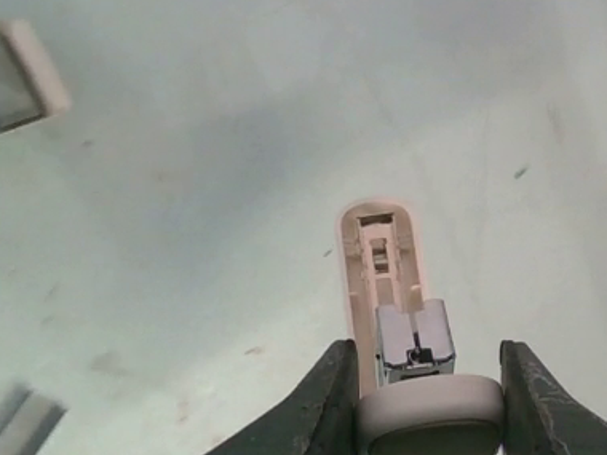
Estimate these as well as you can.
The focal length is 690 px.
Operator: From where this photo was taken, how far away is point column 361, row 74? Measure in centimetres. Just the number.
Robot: 32.1
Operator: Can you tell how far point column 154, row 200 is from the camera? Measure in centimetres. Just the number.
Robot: 26.6
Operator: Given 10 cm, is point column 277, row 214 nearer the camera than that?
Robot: No
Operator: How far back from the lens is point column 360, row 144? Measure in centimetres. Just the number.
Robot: 31.7
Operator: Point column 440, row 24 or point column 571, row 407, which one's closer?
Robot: point column 571, row 407
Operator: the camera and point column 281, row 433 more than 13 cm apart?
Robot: No
